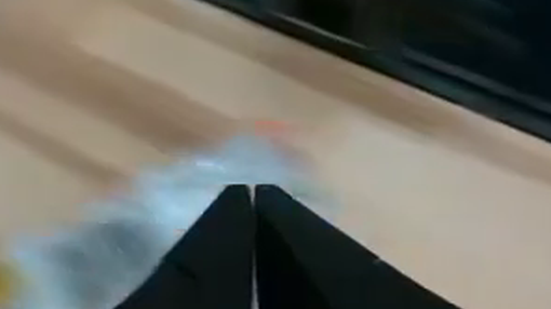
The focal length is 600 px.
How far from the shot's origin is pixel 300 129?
0.794ft

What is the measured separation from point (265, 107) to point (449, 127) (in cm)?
7.6

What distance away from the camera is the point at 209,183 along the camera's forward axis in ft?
0.710

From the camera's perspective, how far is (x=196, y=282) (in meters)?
0.069

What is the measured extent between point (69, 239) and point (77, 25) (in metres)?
0.107

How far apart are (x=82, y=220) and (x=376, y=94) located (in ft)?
0.435

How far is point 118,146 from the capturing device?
0.221 meters

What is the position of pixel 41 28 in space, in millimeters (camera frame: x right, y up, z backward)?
(-102, 55, -250)

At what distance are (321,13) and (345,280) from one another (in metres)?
0.224

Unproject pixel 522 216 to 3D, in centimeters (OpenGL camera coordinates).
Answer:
(8.8, -2.2, -23.5)

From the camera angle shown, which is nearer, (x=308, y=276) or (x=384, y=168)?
(x=308, y=276)

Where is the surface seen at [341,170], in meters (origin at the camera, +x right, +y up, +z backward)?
(0.024, -0.005, -0.234)

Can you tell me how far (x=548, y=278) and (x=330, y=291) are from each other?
0.176m

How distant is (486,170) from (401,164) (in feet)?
0.110

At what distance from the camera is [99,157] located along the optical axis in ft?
0.710

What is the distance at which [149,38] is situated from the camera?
0.847ft

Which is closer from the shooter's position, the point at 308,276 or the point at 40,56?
the point at 308,276

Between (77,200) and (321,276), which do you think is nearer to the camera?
(321,276)

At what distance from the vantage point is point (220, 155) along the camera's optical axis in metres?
0.225

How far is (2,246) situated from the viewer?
0.188 meters

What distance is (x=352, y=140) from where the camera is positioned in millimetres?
243
